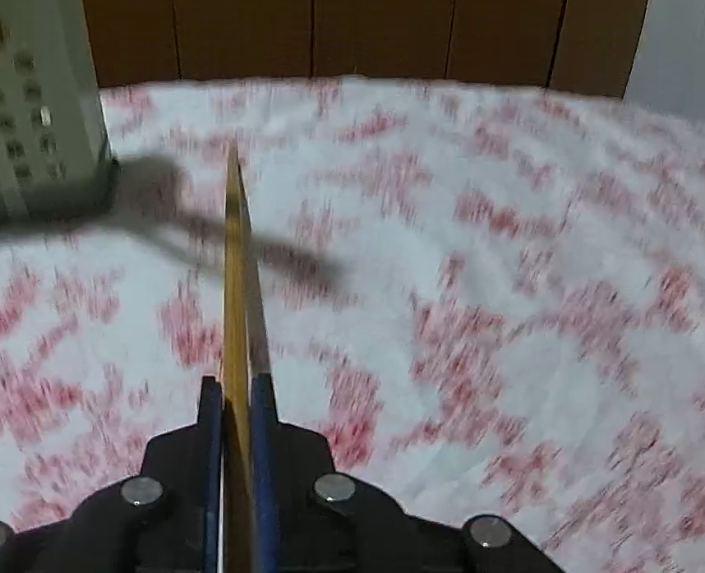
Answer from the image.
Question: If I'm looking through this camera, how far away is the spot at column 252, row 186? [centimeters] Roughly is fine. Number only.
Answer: 26

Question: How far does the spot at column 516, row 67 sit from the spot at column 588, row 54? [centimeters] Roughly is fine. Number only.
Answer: 30

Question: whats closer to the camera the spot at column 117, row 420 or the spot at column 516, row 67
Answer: spot at column 117, row 420

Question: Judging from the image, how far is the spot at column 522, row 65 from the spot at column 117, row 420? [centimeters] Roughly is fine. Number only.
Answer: 165

